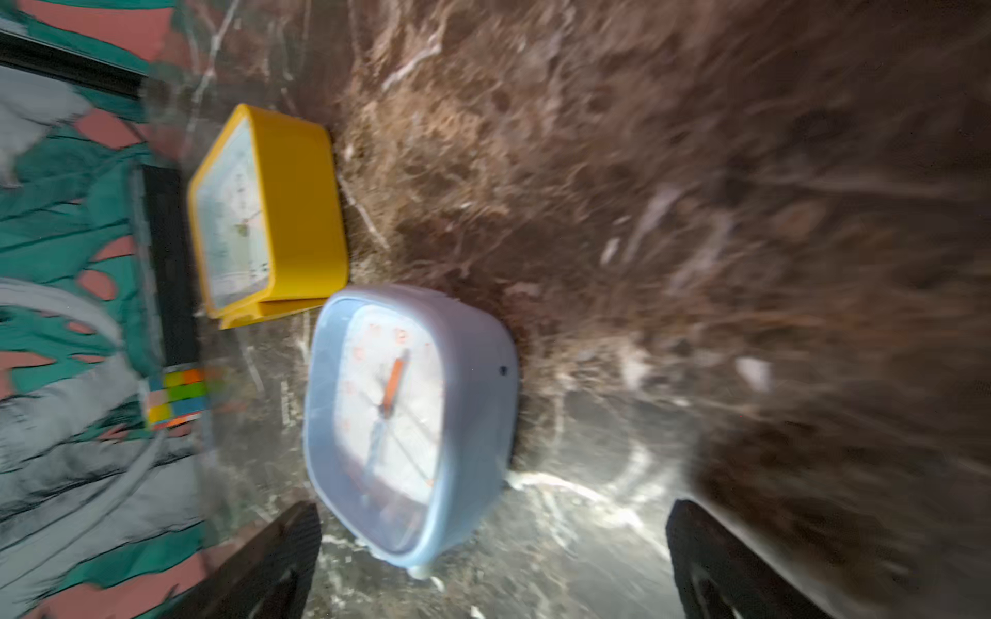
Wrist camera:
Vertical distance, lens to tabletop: 4.5in
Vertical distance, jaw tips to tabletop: 1.8in
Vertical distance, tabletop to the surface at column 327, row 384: 1.4in
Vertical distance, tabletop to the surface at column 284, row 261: 1.4in
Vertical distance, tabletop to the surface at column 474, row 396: 1.1in
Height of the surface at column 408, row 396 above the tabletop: 1.2in
